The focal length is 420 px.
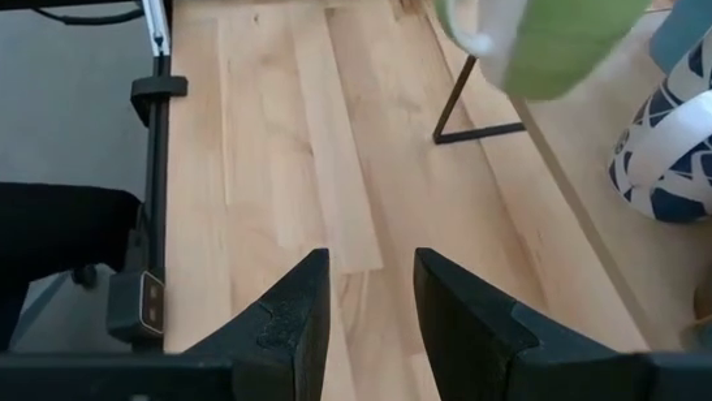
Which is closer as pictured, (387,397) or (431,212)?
(387,397)

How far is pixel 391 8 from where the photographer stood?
578mm

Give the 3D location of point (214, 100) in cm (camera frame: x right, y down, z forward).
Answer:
(-16.5, -11.6, 48.0)

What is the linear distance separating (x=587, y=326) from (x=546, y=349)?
0.381 meters

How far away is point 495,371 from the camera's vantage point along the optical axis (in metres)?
0.067

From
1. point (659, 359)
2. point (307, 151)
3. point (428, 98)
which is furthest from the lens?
point (428, 98)

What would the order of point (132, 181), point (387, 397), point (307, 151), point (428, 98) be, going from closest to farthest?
1. point (387, 397)
2. point (307, 151)
3. point (428, 98)
4. point (132, 181)

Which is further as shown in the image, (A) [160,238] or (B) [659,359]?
(A) [160,238]

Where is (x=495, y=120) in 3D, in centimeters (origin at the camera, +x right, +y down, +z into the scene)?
(16.0, -9.3, 49.1)

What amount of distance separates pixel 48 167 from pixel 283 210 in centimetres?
116.1

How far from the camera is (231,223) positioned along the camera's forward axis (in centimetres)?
40.7

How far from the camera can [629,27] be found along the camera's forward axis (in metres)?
0.217

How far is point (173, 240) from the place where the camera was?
0.393 m

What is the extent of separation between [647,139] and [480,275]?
0.221m

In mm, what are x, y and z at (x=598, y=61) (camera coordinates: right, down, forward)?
(133, -76, 234)

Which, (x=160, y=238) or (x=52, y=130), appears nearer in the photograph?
(x=160, y=238)

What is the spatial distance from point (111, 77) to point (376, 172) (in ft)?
4.356

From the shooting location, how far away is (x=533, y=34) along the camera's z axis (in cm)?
22.6

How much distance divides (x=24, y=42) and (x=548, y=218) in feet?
5.938

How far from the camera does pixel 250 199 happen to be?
420 millimetres

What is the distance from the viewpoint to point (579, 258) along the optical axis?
416mm

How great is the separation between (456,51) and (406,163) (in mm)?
192

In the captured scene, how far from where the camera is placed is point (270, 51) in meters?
0.524
